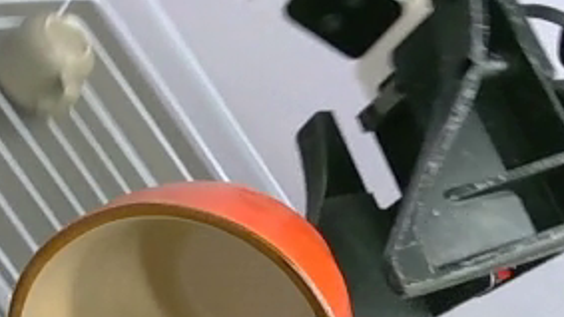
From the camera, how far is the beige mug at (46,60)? 58.5 centimeters.
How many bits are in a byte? Eight bits
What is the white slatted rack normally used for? It is normally used for holding or draining things like dishes.
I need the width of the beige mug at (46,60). 8.3 centimeters.
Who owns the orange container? Can't tell from the photo.
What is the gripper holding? It doesn't seem to be holding anything, though a rounded orange container is right beside it.
